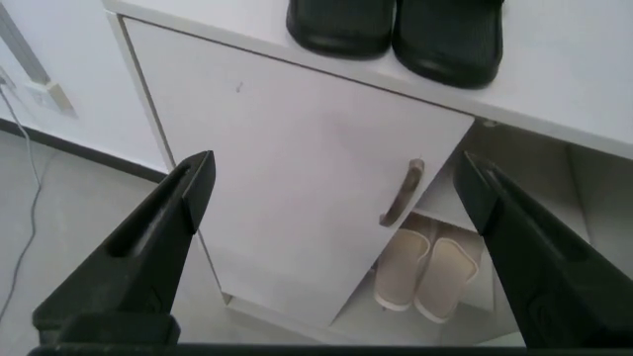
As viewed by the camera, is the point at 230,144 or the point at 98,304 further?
the point at 230,144

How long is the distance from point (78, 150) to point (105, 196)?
0.18m

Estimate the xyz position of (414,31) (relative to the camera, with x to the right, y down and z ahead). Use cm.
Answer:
(6.6, -9.5, 20.9)

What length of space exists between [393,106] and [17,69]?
41.14 inches

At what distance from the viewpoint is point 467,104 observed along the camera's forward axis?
0.22 meters

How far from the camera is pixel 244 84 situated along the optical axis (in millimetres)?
253

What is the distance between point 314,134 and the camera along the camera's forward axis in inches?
10.90

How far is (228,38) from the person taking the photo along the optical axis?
22.4cm

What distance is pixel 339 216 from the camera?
36.2cm

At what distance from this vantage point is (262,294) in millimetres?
695

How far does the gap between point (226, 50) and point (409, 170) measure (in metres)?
0.17

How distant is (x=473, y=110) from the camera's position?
0.22m

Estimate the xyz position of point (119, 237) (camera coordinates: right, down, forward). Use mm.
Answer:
(-49, 15, 81)

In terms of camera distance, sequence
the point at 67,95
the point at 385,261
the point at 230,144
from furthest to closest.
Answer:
the point at 67,95 → the point at 385,261 → the point at 230,144

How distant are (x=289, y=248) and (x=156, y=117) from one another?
25.2 cm

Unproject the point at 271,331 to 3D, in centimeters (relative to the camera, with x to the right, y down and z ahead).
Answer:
(-11.6, 42.4, 87.7)

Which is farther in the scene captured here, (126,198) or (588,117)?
(126,198)

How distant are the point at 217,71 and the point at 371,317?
71.6 cm

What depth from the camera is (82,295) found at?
0.07 metres

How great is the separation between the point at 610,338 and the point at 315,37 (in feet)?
0.66

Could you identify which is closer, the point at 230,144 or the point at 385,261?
the point at 230,144

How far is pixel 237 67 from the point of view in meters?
0.24

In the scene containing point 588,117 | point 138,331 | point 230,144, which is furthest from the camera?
point 230,144
